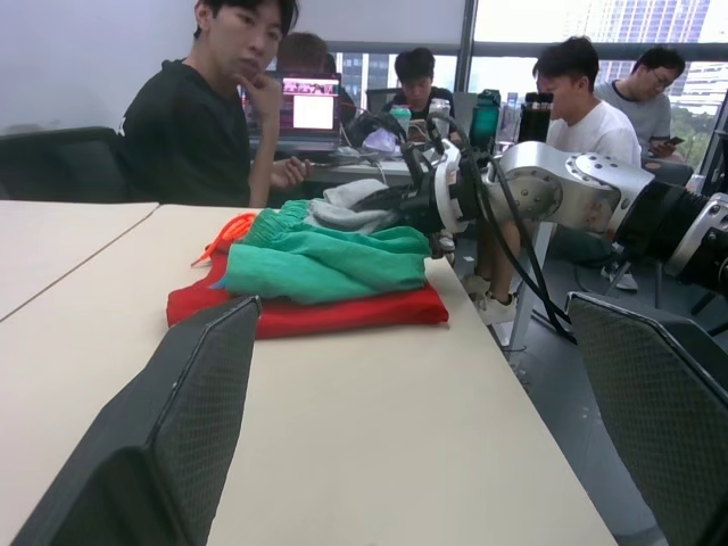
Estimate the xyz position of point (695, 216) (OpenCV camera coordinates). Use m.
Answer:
(0.244, -0.039, 0.320)

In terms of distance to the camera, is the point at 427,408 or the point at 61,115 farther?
the point at 61,115

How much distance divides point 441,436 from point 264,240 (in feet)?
0.756

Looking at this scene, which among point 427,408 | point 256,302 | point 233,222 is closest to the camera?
point 256,302

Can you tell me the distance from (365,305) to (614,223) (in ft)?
0.688

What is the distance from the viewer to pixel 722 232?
30.7 centimetres

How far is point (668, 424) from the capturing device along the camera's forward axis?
0.069 m

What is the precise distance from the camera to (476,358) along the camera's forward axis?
1.115ft

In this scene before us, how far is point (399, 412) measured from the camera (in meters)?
0.274

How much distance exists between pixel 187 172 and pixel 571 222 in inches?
31.70

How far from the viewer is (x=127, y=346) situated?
0.326 metres

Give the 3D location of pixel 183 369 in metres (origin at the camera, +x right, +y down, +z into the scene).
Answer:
(-0.026, 0.014, 0.065)

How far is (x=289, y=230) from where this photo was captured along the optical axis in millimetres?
408

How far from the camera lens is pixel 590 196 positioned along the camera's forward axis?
34.8cm

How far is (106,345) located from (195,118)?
709 millimetres

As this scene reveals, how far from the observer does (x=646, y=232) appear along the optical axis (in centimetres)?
33.8

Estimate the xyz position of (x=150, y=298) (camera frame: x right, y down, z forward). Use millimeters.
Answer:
(-192, 25, 402)

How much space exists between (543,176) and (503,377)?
16.3 cm

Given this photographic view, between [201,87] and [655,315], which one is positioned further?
[201,87]

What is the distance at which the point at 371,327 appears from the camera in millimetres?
377

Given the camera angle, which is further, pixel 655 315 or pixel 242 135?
pixel 242 135

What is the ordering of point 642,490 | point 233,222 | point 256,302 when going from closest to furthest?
point 642,490 → point 256,302 → point 233,222

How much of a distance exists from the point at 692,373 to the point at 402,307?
0.994 ft
